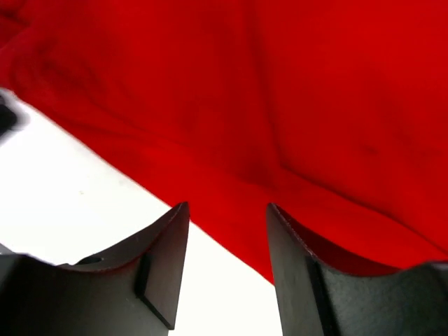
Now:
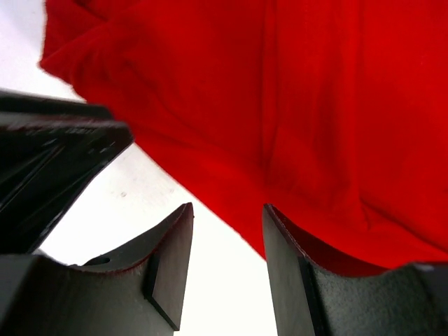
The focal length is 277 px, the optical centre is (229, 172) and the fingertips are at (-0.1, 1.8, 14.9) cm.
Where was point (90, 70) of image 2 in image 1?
[22, 74]
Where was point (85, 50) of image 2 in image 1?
[11, 56]
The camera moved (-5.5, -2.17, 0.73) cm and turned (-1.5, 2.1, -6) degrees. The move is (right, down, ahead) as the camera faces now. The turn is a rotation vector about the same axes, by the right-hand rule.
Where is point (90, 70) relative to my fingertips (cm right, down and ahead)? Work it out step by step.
Same point in image 1: (22, 74)
Lens distortion: small
Corrected for the turn = (22, 74) rotated by (1.5, -2.1, 6) degrees = (16, 40)
Parallax in x = 16 - 90 = -74 px
Pixels from centre = 16 - 229 = -213 px
Depth = (focal length · move right - pixels from centre · move ahead) / parallax = (277 · (-5.5) - (-213) · 0.73) / (-74) = (-1523.5 - (-155.49)) / (-74) = -1368.01 / (-74) = 18.5 cm
Right of the camera ≈ -9.5 cm
Down from the camera ≈ -6.9 cm
From the fingertips = (right, down, depth) - fingertips = (-9.5, -6.9, 18.5) - (-0.1, 1.8, 14.9) = (-9.4, -8.7, 3.6) cm
If I closed now, would that point be between the fingertips? no
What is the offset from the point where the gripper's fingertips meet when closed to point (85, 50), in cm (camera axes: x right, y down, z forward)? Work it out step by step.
Same point in image 1: (11, 56)
Lens distortion: small
Corrected for the turn = (11, 56) rotated by (1.5, -2.1, 6) degrees = (6, 20)
Parallax in x = 6 - 85 = -79 px
Pixels from centre = 6 - 229 = -223 px
Depth = (focal length · move right - pixels from centre · move ahead) / parallax = (277 · (-5.5) - (-223) · 0.73) / (-79) = (-1523.5 - (-162.79)) / (-79) = -1360.71 / (-79) = 17.2 cm
Right of the camera ≈ -9.1 cm
Down from the camera ≈ -7.7 cm
From the fingertips = (right, down, depth) - fingertips = (-9.1, -7.7, 17.2) - (-0.1, 1.8, 14.9) = (-9.0, -9.5, 2.3) cm
If I closed now, would that point be between the fingertips? no
